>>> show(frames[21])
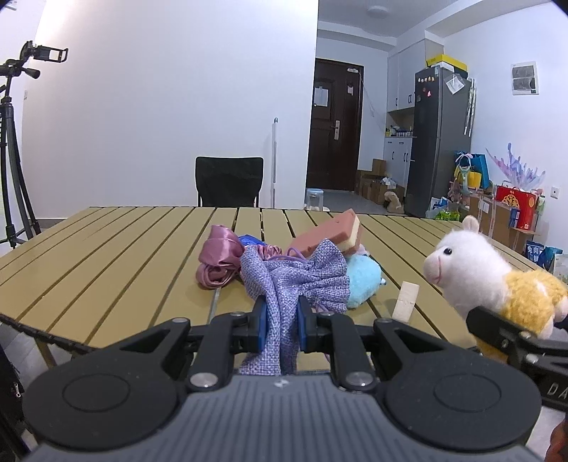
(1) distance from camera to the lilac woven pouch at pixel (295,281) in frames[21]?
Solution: Around 157 millimetres
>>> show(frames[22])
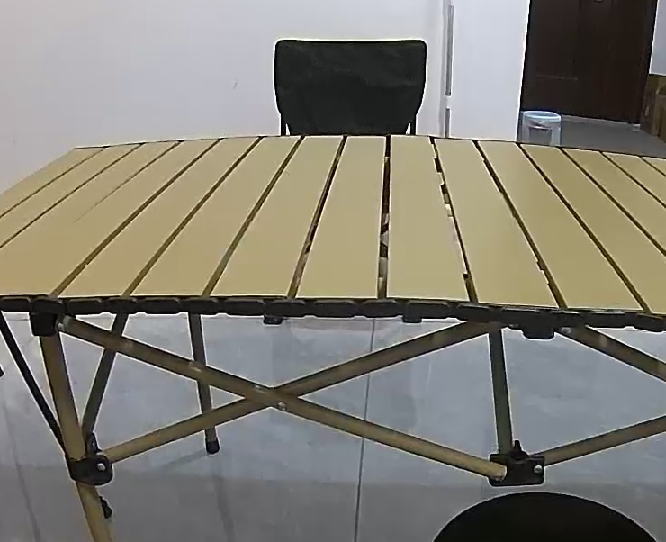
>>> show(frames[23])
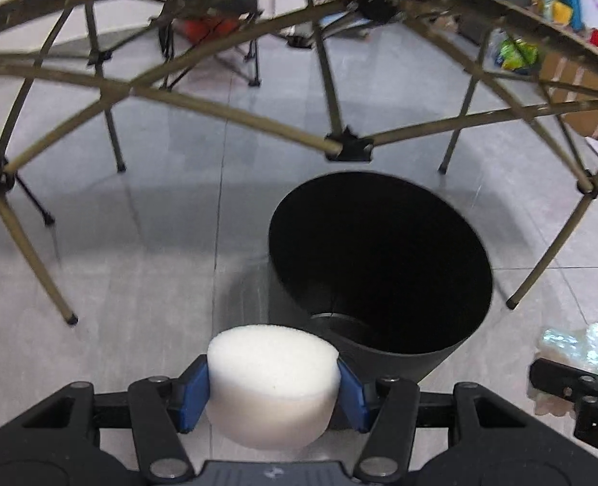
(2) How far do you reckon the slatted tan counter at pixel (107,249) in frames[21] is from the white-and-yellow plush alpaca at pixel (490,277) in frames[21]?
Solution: Around 516 millimetres
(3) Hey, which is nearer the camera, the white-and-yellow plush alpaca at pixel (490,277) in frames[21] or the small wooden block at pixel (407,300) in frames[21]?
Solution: The white-and-yellow plush alpaca
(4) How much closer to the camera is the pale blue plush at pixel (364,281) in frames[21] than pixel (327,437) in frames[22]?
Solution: 837 millimetres
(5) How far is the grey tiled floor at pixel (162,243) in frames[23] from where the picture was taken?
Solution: Around 660 millimetres
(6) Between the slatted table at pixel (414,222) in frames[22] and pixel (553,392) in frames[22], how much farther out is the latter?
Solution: Around 639 millimetres
